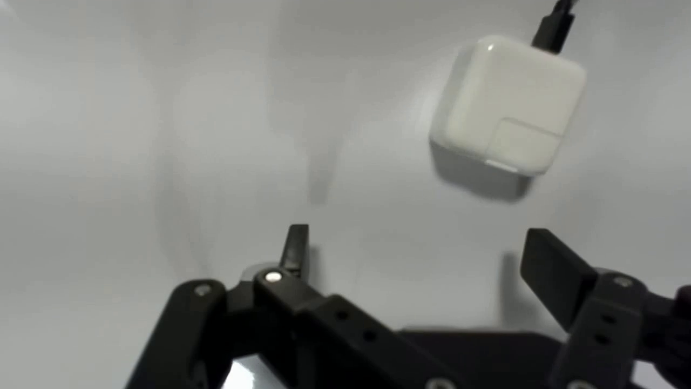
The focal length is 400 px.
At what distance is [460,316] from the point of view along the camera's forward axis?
0.198m

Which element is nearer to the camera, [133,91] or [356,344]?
[356,344]

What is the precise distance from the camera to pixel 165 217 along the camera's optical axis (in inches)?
7.00

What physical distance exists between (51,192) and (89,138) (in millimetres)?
30

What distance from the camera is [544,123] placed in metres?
0.148

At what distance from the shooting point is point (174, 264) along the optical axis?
0.183 meters

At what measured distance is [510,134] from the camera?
148mm

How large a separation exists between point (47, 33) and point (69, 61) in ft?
0.041

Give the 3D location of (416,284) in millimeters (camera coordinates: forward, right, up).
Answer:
(193, 34, -43)

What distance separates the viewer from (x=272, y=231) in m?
0.182

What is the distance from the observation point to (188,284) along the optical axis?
107mm

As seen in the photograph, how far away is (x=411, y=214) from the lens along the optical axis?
0.184 meters

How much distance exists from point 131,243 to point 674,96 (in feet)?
0.833

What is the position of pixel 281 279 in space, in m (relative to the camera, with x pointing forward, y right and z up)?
(0.114, -0.019, -0.024)

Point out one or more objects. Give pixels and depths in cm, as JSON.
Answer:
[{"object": "adapter", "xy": [513, 105], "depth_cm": 14.6}]

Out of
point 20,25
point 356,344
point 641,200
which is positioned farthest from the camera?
point 641,200

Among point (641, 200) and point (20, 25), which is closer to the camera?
point (20, 25)

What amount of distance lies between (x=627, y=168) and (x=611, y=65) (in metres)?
0.049
